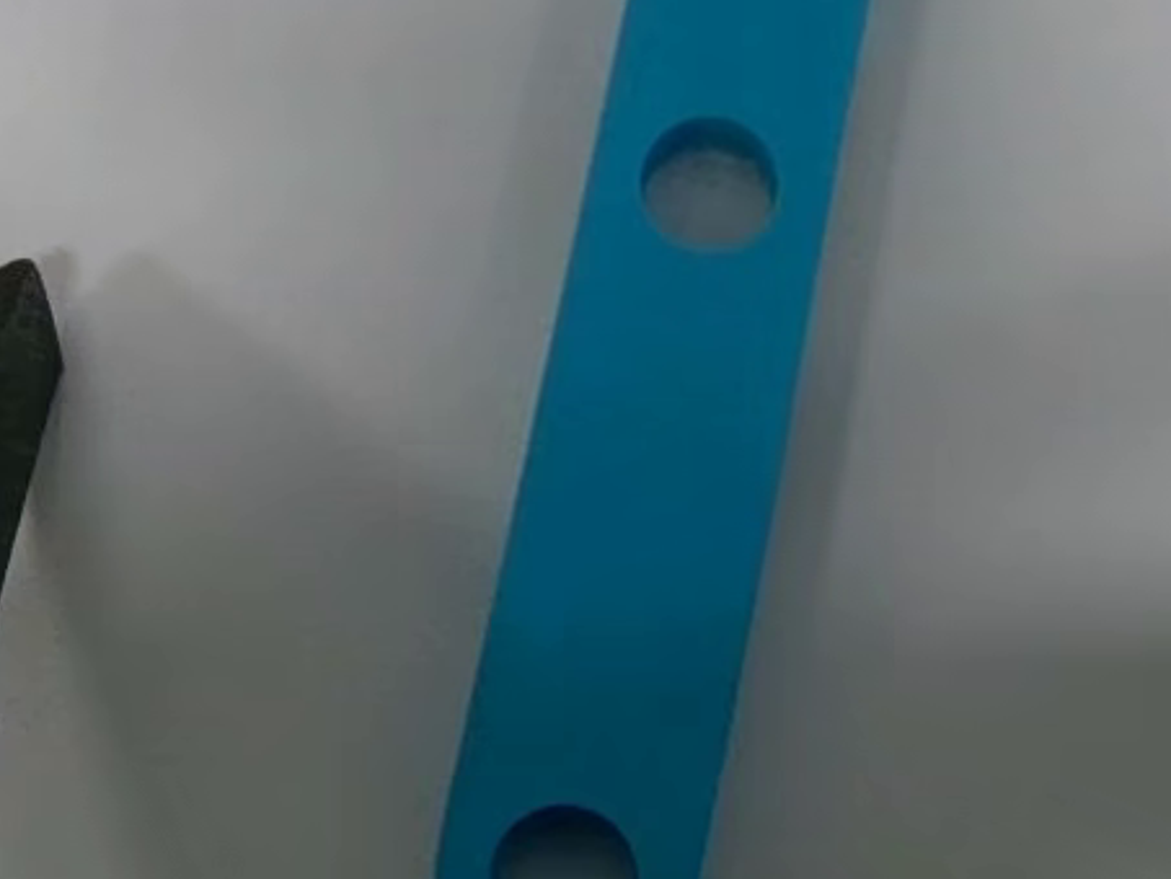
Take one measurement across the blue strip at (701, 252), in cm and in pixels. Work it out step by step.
True size ≈ 1.8 cm
Edges: (578, 227), (816, 276)
Size in the image = √((816 - 578)² + (276 - 227)²) = 243 px
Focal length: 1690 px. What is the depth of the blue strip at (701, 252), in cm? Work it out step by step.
Distance from the camera = focal length · true size / size in the image = 1690 · 1.8 / 243 = 12.5 cm
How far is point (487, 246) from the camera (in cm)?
13.6
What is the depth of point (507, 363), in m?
0.134
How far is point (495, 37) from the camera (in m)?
0.140
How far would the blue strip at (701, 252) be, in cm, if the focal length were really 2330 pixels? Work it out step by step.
Distance from the camera = focal length · true size / size in the image = 2330 · 1.8 / 243 = 17.3 cm
